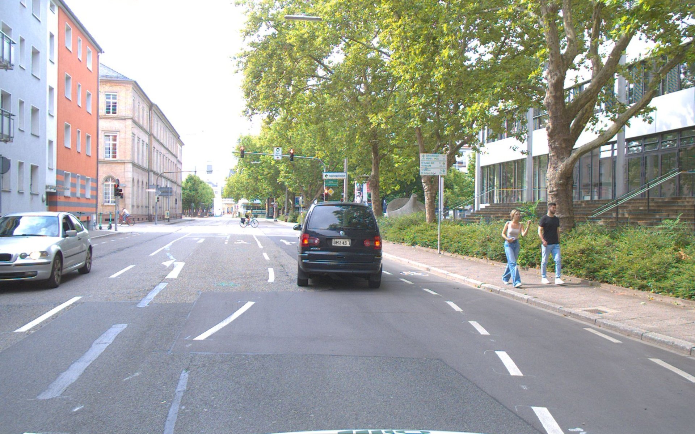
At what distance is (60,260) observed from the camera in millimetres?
11528

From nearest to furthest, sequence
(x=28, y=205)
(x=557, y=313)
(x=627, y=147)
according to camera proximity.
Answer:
1. (x=557, y=313)
2. (x=28, y=205)
3. (x=627, y=147)

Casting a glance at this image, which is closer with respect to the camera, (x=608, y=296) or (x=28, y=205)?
(x=608, y=296)

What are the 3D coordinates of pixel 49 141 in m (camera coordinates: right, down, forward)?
(-16.28, -3.68, 31.32)

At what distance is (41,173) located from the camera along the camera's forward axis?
101 feet

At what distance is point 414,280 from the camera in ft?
46.3

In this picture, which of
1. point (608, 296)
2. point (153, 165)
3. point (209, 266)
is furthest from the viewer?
point (153, 165)

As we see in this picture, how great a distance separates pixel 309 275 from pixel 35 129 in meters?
23.9

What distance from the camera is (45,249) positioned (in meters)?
11.4

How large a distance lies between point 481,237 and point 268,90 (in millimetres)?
15631

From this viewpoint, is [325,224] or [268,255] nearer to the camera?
[325,224]

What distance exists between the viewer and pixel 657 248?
12.0 metres

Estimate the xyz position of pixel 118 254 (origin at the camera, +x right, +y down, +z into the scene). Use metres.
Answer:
(-8.16, 1.35, 20.30)

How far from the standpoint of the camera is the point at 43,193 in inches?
1188

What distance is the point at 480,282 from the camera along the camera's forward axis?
1352cm

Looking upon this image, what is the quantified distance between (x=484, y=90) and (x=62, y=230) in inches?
474

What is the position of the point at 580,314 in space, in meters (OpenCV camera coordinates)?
(3.72, 1.57, 9.55)

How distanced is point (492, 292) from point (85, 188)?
3391cm

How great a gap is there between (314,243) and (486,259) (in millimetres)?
8314

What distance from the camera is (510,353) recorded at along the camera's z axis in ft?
21.9

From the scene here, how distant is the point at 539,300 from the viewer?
1084 centimetres

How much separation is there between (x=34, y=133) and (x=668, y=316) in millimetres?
29815

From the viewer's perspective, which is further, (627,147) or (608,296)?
(627,147)
